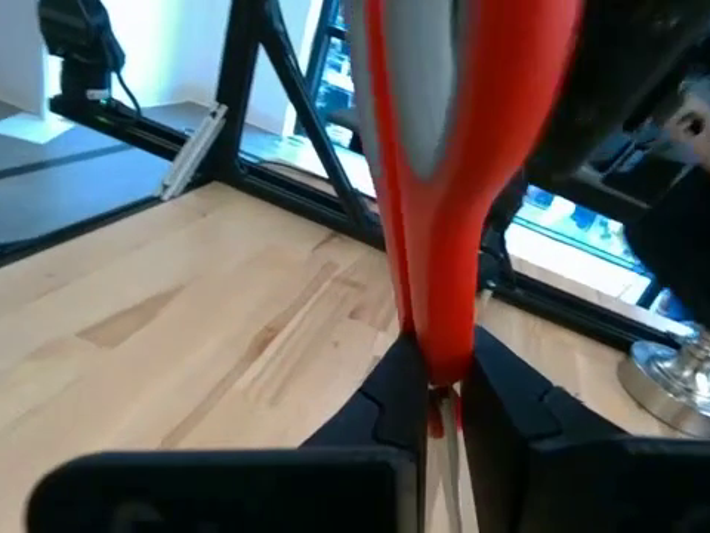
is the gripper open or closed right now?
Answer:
closed around an object
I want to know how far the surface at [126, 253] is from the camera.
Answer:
19in
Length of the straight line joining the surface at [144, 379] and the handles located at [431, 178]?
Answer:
14in
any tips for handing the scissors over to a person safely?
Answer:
keep the blades shut and pointed away from the person so they can take them by the handles.
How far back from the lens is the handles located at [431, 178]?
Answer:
3in
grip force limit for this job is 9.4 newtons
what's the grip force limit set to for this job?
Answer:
9.4 newtons
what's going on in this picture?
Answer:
a black gripper is holding red and grey scissors above a light wooden table, with a black metal frame and a shiny metal base in the background.
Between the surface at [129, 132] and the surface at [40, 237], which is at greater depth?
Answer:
the surface at [129, 132]
